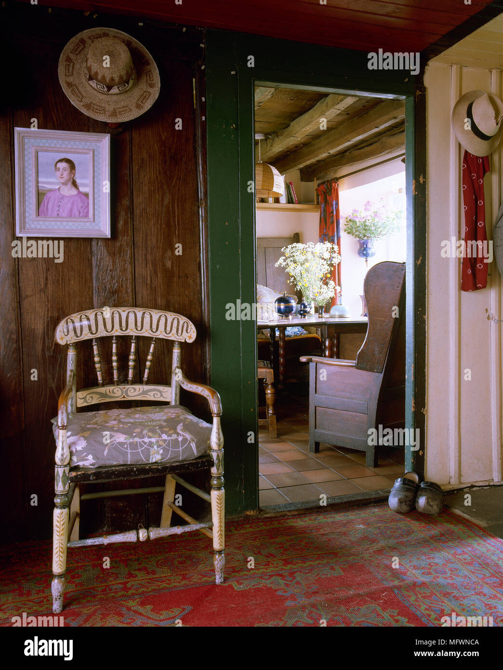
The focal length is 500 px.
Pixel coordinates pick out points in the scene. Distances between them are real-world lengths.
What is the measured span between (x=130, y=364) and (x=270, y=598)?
1153mm

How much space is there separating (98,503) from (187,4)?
233 centimetres

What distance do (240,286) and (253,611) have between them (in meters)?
1.46

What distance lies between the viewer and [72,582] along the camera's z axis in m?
1.98

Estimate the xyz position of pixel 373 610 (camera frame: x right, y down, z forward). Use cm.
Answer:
(43, 98, 177)

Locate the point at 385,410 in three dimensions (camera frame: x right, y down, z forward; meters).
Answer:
(0.91, 0.52, 3.38)

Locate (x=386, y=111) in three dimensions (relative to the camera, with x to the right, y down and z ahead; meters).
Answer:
(1.35, -2.24, 4.98)

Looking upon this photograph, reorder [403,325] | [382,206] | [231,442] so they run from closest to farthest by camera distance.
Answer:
[231,442] → [403,325] → [382,206]

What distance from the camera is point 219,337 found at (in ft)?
8.29

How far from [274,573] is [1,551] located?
4.01ft

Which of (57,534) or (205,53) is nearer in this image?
(57,534)

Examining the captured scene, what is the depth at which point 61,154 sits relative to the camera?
89.0 inches

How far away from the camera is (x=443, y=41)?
2.61m

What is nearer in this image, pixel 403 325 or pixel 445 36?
pixel 445 36

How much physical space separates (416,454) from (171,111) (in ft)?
7.44

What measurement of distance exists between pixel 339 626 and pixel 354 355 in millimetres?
3681

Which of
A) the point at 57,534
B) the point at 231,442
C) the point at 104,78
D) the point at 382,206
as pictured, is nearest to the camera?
the point at 57,534

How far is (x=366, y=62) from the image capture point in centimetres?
272

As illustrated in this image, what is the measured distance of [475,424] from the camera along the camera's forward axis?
2.96 metres

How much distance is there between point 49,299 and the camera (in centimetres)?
231

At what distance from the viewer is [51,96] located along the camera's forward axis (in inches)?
89.0

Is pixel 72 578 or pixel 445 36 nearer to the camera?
pixel 72 578

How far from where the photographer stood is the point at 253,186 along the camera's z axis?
100 inches
